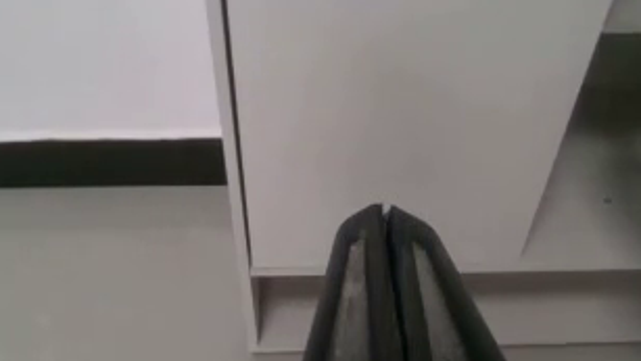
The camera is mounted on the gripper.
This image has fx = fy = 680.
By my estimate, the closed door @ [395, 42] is 0.402 m from the camera.
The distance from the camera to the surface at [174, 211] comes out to 0.730 m.
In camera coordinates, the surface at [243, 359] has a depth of 0.618 m.
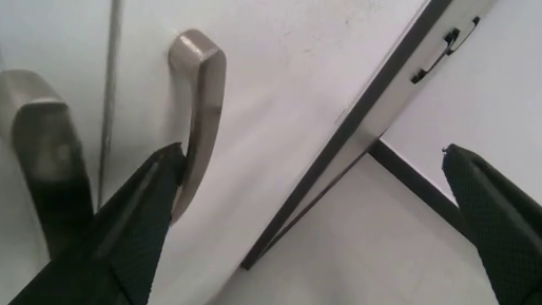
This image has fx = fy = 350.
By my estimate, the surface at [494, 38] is 0.921 m from the camera.
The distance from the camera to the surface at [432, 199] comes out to 1.173 m.
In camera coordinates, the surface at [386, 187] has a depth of 1.145 m.
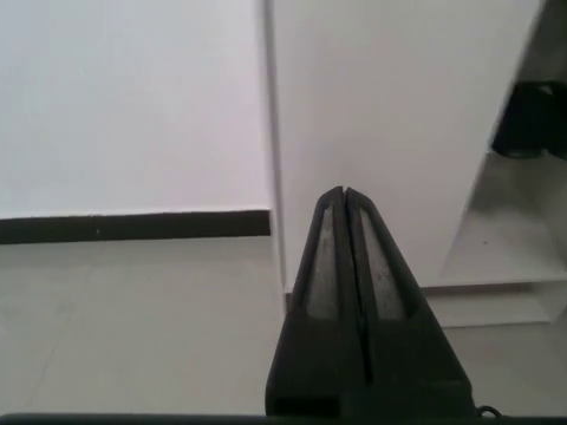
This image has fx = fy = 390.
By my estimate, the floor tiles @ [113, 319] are 0.640 m from the camera.
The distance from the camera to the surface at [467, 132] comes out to 0.363 m.
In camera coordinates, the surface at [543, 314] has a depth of 0.612 m.
